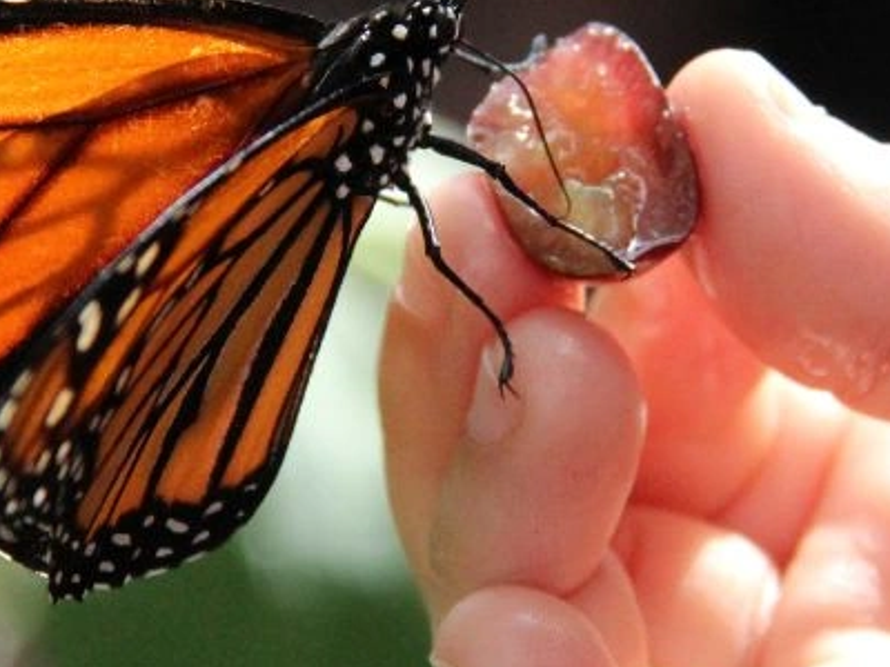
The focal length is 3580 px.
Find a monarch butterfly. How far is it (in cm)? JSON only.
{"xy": [36, 230], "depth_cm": 21.0}
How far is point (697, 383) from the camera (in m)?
0.232
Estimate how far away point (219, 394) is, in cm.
21.9
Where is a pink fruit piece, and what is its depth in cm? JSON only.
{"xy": [590, 154], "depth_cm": 21.5}
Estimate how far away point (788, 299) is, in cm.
21.6
